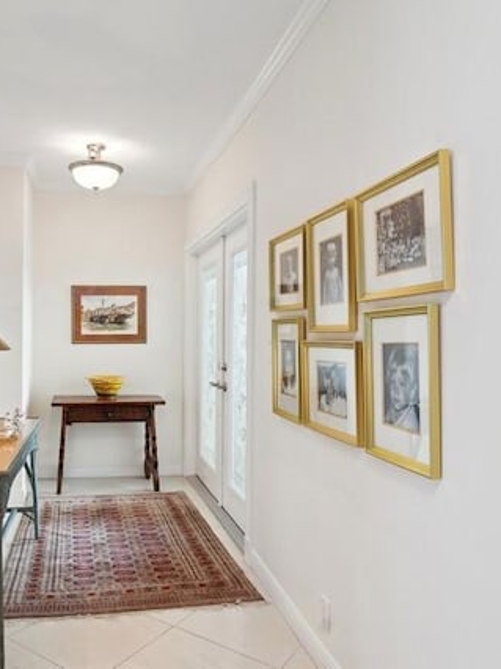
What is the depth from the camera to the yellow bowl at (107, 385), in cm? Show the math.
Edges: (87, 380), (123, 380)
True span across the line of sight ≈ 31.4 cm
Apparent span = 123 - 87 = 36 px
Focal length ≈ 530 px
Depth = focal length · true span / apparent span = 530 · 31.4 / 36 = 462.3 cm
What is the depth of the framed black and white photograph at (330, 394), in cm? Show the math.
Edges: (336, 342), (338, 440)
True span across the line of sight ≈ 36.2 cm
Apparent span = √((338 - 336)² + (440 - 342)²) = 98 px
Depth = focal length · true span / apparent span = 530 · 36.2 / 98 = 195.8 cm
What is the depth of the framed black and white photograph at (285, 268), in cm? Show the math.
Edges: (287, 230), (287, 311)
True span across the line of sight ≈ 36.9 cm
Apparent span = 311 - 230 = 81 px
Depth = focal length · true span / apparent span = 530 · 36.9 / 81 = 241.4 cm
